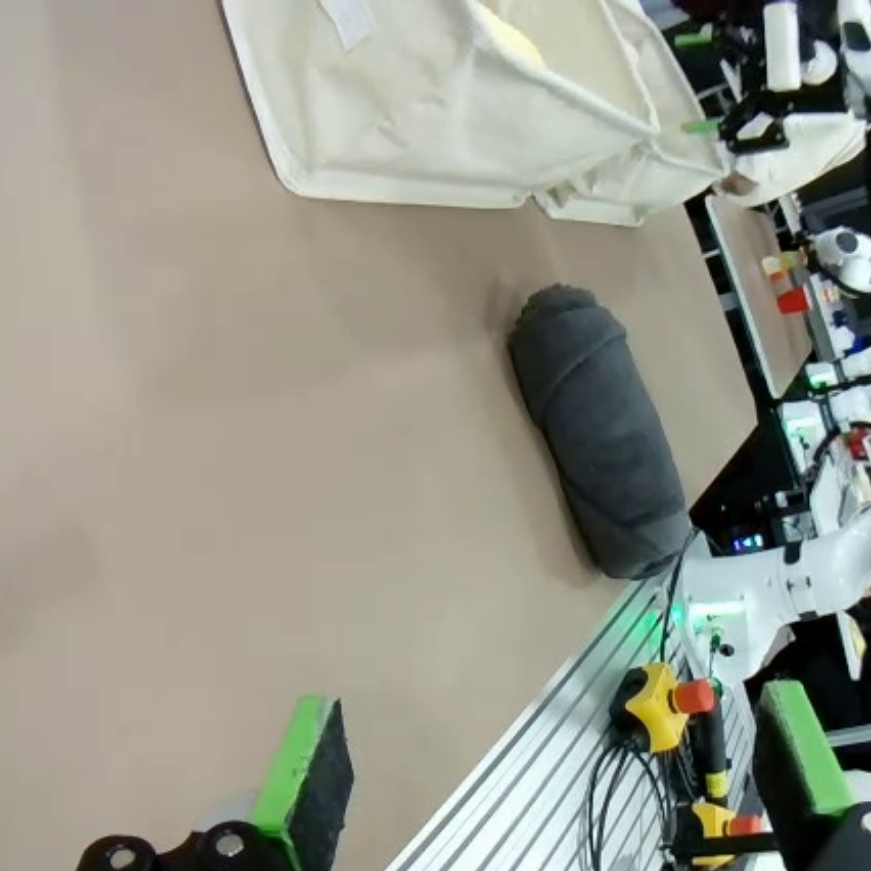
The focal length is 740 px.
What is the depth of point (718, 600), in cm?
102.5
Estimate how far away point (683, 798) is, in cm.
89.2
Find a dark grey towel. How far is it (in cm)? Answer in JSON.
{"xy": [589, 403], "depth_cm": 48.6}
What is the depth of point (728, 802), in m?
1.014
